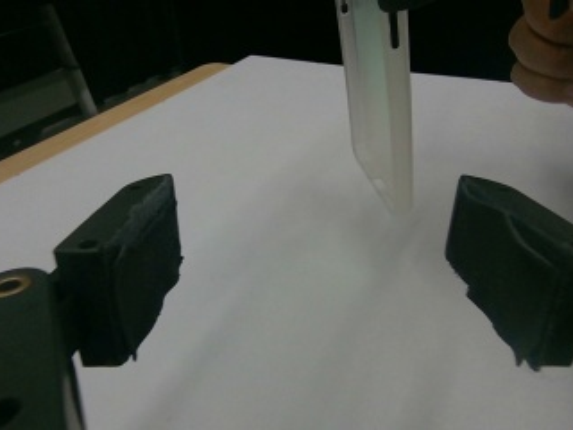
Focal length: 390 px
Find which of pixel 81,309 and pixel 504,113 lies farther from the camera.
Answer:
pixel 504,113
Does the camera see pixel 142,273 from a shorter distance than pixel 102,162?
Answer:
yes
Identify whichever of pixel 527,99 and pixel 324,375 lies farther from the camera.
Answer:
pixel 527,99
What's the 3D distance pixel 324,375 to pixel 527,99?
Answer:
39.7 centimetres
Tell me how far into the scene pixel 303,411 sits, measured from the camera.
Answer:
18.8 centimetres
